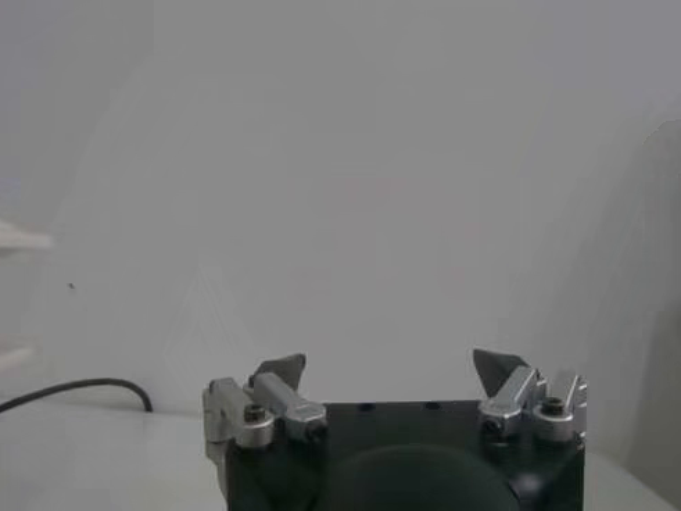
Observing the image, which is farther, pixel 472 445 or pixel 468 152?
pixel 468 152

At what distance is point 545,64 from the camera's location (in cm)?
53.9

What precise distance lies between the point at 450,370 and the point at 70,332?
1.405ft

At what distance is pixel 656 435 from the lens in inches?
21.66

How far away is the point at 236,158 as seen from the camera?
0.52 m

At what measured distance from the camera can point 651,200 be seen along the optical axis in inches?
21.68

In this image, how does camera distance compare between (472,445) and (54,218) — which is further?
(54,218)

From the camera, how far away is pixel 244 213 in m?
0.52

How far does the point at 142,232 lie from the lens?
51.6cm

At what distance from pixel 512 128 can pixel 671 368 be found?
0.37 meters

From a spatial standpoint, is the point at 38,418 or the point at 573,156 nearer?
the point at 38,418

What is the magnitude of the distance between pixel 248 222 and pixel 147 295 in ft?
0.45

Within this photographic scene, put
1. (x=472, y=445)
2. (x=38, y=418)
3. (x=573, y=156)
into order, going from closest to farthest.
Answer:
(x=472, y=445)
(x=38, y=418)
(x=573, y=156)

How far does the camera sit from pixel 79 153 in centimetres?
50.9

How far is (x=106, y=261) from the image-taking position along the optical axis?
0.52m

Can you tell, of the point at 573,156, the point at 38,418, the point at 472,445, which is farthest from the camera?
the point at 573,156

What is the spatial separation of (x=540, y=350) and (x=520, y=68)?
1.130ft

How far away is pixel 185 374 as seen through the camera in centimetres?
52.4

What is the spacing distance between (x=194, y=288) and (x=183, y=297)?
1.6cm

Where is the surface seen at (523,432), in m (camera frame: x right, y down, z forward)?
(0.062, 0.060, 0.148)

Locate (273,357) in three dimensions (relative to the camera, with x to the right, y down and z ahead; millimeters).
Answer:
(-75, 116, 527)

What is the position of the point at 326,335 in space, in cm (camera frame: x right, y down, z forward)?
(-1.5, 9.2, 52.9)

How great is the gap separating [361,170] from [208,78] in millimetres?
193
